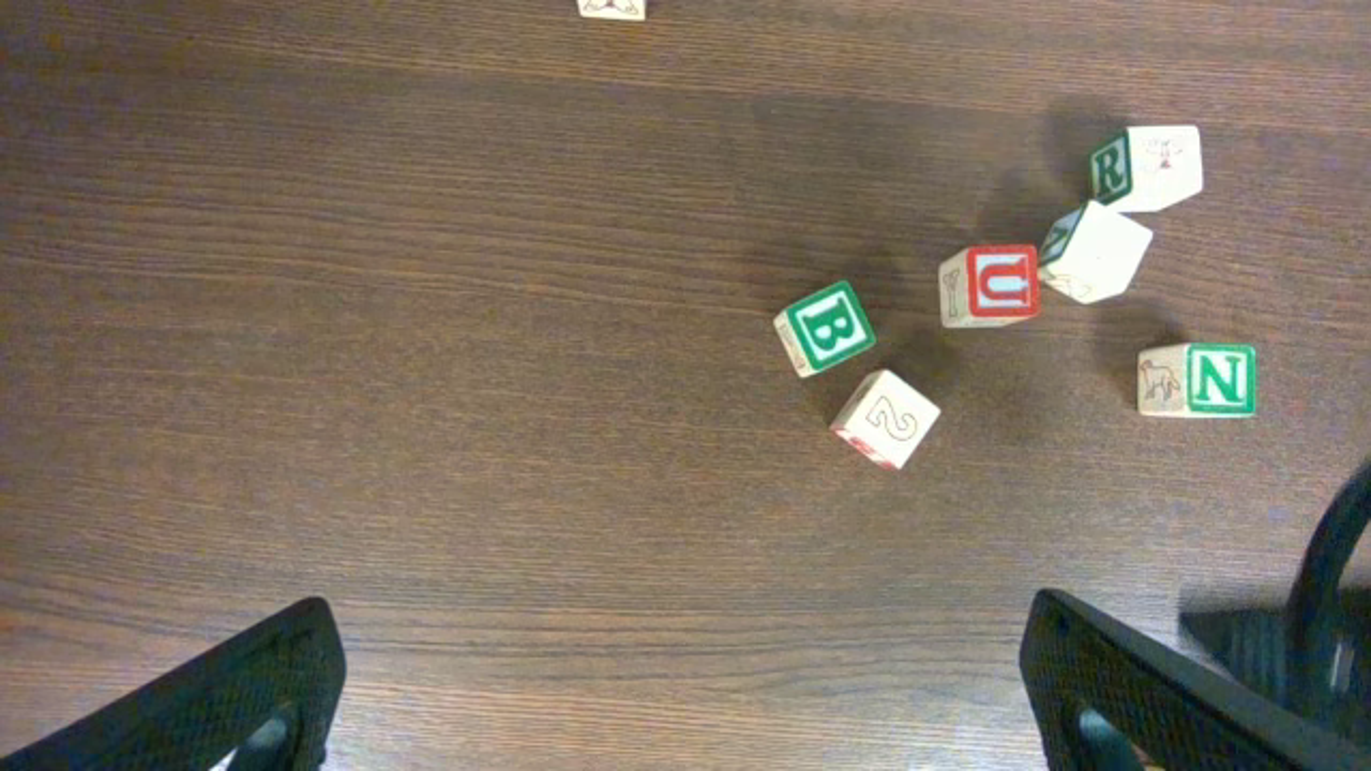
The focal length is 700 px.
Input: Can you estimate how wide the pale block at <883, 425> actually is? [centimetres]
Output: Approximately 3.3 cm
